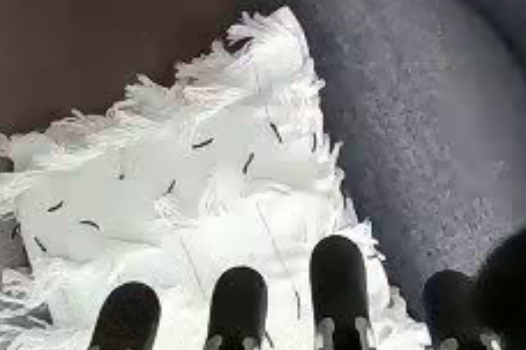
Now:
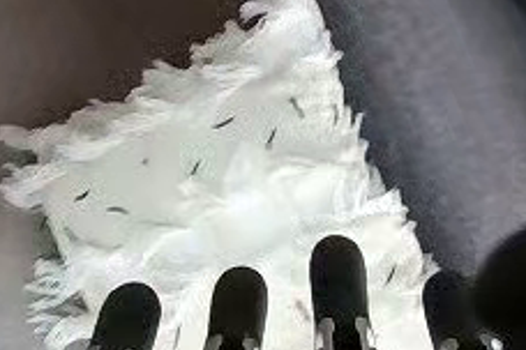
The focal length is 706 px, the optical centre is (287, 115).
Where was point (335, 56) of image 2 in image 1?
[318, 84]
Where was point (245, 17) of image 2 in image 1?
[231, 39]
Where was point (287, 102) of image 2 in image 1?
[267, 127]
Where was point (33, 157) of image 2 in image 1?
[9, 164]
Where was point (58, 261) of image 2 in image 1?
[26, 271]
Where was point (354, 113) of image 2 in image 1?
[332, 142]
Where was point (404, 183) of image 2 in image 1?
[377, 214]
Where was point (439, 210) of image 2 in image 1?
[409, 243]
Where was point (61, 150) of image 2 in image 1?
[38, 159]
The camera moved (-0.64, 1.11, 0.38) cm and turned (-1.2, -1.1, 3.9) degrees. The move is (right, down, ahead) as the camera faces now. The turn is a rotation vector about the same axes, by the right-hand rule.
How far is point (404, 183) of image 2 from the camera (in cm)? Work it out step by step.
In image 1: (377, 214)
Lens distortion: small
Corrected for the turn = (377, 214) rotated by (1.2, 1.1, -3.9) degrees = (397, 192)
Shift in y = 192 - 183 = 9 px, too small to triangulate
Depth by eye ≈ 74.8 cm
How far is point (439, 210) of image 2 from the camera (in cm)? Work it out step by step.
In image 1: (409, 243)
Lens distortion: small
Corrected for the turn = (409, 243) rotated by (1.2, 1.1, -3.9) degrees = (430, 219)
Shift in x = 430 - 439 = -9 px, too small to triangulate
Depth by eye ≈ 73.6 cm
